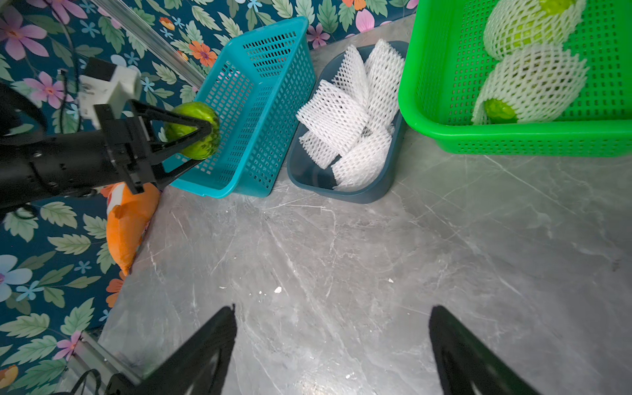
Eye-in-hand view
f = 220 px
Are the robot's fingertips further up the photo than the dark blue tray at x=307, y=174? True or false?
False
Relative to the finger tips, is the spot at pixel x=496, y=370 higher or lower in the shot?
Lower
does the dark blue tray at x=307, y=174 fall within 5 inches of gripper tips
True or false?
False
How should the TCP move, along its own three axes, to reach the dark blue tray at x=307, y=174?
1.3 inches to the left; 2.2 inches down; 11.4 inches forward
